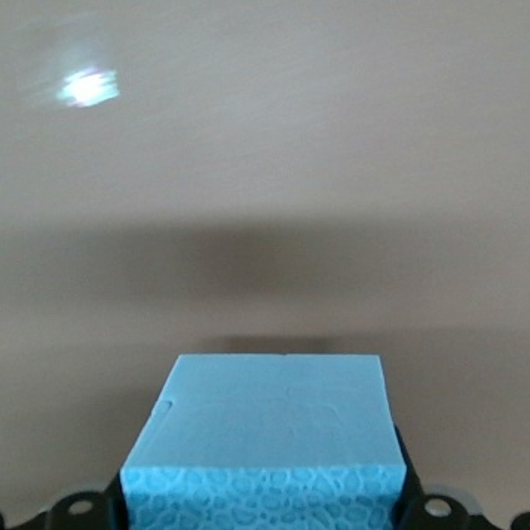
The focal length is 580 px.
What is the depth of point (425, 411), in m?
0.215
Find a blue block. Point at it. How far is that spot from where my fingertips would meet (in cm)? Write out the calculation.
Where the fingertips would meet: at (274, 452), depth ≈ 16.4 cm
Blue block: at (265, 466), depth ≈ 11.7 cm
Forward = object depth − fingertip depth = 11.7 − 16.4 = -4.7 cm
Right of the fingertips ≈ 0.1 cm
Down from the fingertips ≈ -1.5 cm
Total distance = √(forward² + right² + down²) = √((-4.7)² + 0.1² + (-1.5)²) = 4.9 cm
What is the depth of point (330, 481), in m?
0.117
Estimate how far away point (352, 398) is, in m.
0.143
